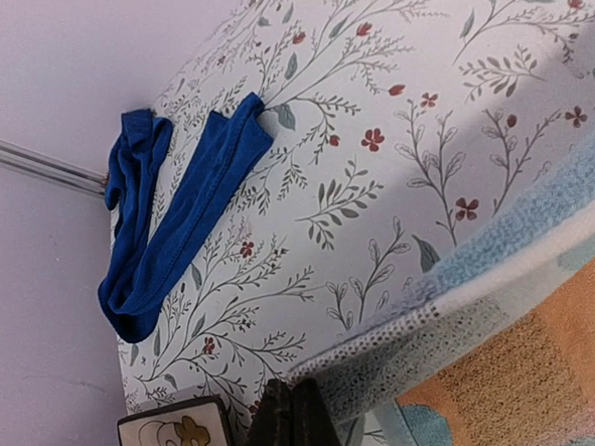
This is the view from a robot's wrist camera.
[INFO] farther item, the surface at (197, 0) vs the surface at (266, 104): The surface at (197, 0).
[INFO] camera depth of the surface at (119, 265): 0.343 meters.
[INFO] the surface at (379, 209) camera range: 0.204 meters.
